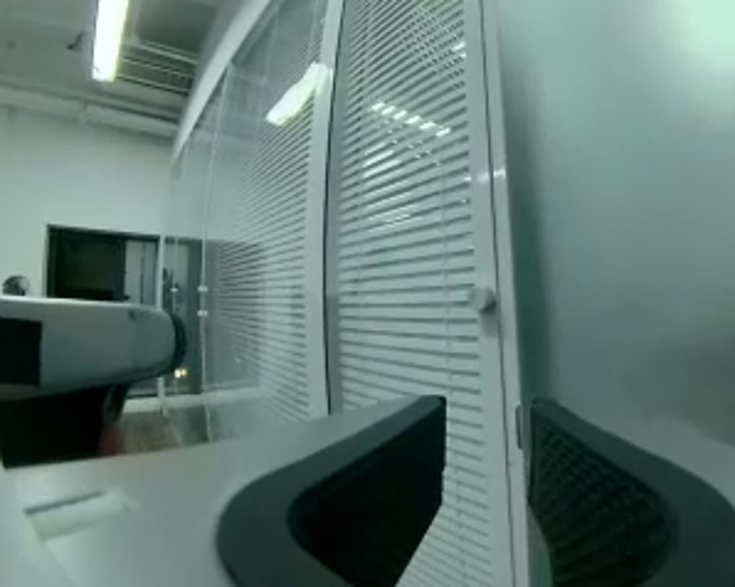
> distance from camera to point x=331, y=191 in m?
0.735
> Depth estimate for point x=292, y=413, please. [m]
0.910
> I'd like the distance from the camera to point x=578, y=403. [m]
0.332
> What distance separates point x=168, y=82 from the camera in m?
3.311
